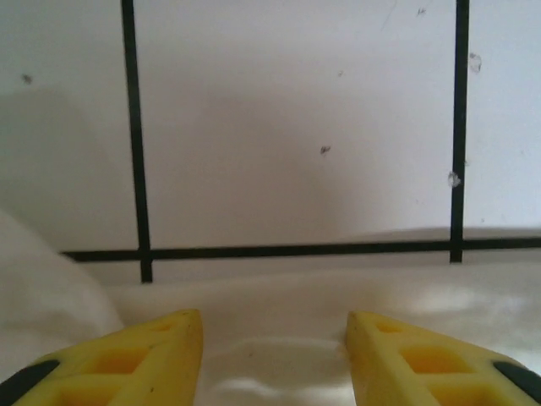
How far does the surface at (515, 234) lie from the point of view of this shot?
=> The depth is 4.1 in.
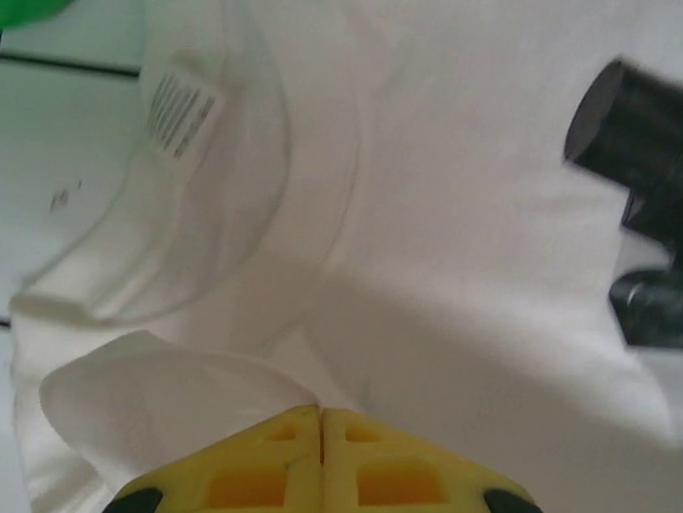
How far does the surface at (420, 460) lie from the point of view of this shot?
=> The depth is 2.9 in.
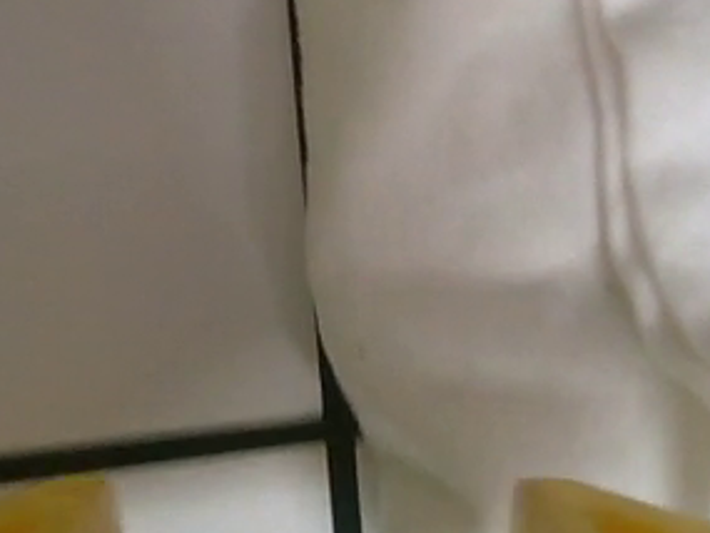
How far does the surface at (706, 110) lie from the point of view of this shot?
=> The depth is 5.9 in.
